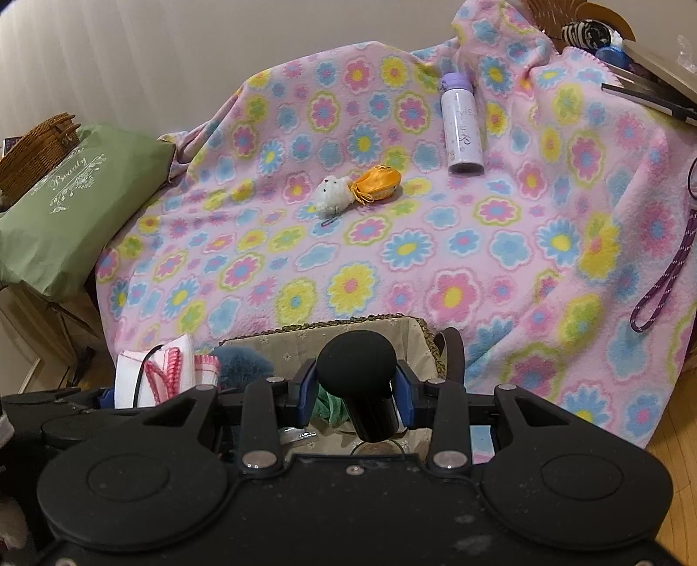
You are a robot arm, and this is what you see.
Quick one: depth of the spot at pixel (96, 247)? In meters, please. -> 0.455 m
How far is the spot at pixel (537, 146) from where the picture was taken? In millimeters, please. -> 383 mm
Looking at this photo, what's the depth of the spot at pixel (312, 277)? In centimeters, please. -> 38.1 cm
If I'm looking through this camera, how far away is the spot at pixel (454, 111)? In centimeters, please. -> 48.7 cm
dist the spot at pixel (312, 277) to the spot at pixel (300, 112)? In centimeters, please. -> 37.6 cm
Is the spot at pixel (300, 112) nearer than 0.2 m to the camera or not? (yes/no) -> no
